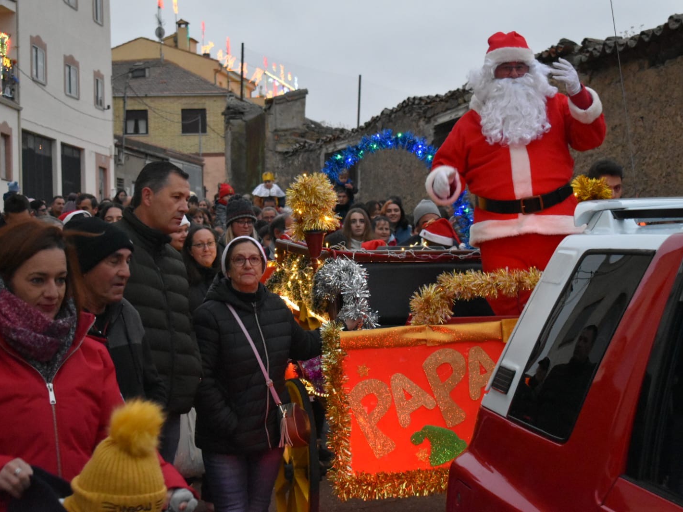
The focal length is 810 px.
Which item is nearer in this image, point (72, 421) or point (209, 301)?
point (72, 421)

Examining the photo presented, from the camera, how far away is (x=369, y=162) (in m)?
16.7

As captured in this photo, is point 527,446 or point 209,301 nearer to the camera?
point 527,446

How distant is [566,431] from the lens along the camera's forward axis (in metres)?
2.08

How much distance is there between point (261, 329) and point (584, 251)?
2.25m

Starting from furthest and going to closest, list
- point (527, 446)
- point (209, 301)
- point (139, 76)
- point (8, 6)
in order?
point (139, 76), point (8, 6), point (209, 301), point (527, 446)

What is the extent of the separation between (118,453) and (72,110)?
29248 millimetres

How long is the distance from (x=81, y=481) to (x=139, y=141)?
3888cm

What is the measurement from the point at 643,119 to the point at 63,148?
2372 centimetres

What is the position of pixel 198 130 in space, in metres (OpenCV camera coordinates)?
(-8.90, -7.81, 50.46)

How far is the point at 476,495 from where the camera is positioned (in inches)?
93.4

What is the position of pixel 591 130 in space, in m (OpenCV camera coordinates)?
(1.53, -0.77, 4.94)

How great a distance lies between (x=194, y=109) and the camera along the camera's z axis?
50.2 m

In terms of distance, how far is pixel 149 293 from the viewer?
3.85m

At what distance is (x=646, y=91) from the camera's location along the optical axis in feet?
29.5

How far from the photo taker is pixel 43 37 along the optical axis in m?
26.8

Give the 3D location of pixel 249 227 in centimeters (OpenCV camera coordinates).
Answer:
(-88, -27, 782)

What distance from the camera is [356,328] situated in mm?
4722

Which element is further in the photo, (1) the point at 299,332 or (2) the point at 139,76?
(2) the point at 139,76

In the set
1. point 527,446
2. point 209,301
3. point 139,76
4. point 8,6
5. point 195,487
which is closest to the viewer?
point 527,446

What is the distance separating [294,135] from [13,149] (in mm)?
8450

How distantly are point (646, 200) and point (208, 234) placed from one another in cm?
414

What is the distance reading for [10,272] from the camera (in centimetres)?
250
